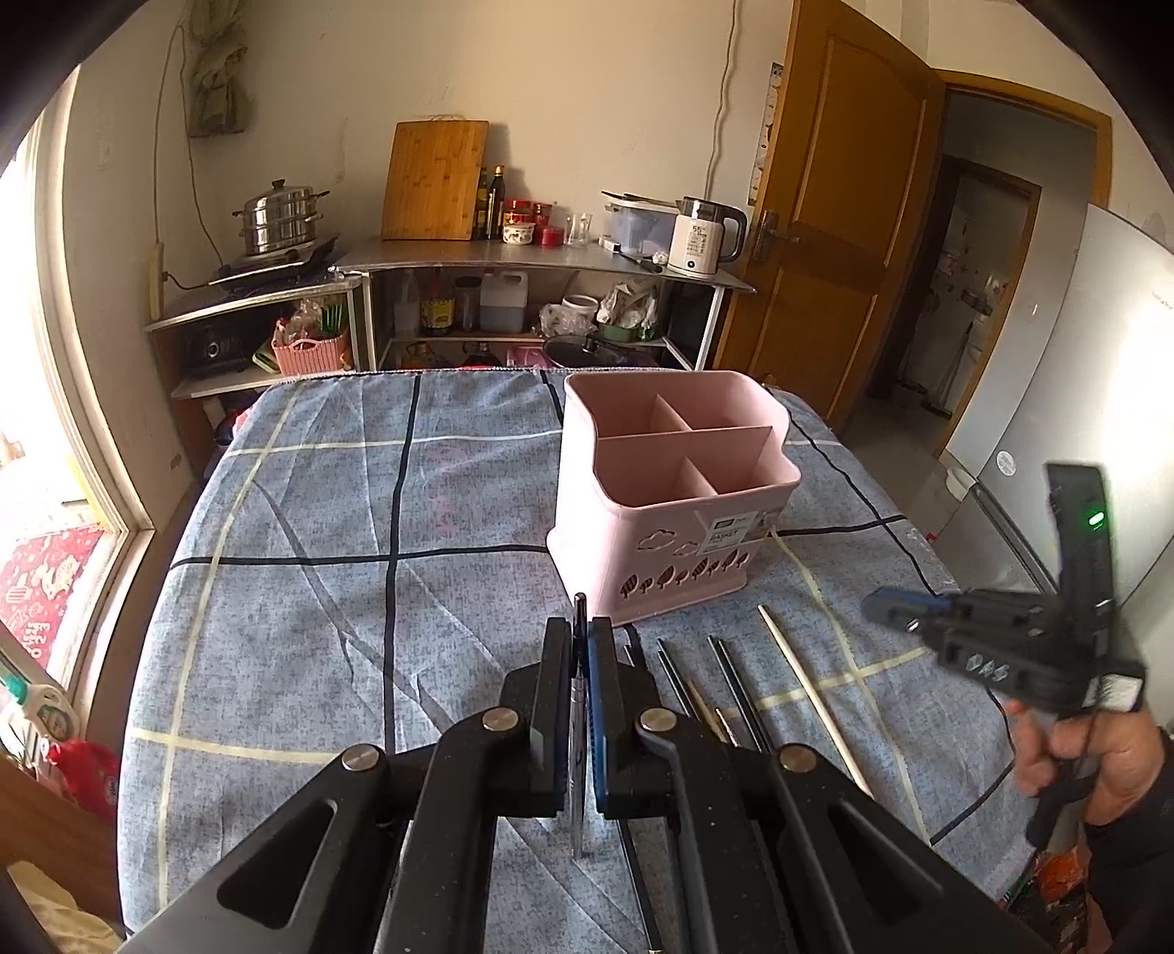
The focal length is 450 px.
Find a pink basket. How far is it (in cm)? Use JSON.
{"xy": [679, 475], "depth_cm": 29.2}
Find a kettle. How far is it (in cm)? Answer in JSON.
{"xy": [698, 233], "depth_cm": 105.6}
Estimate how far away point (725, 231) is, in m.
1.073
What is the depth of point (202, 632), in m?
0.236
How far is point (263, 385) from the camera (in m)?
1.041
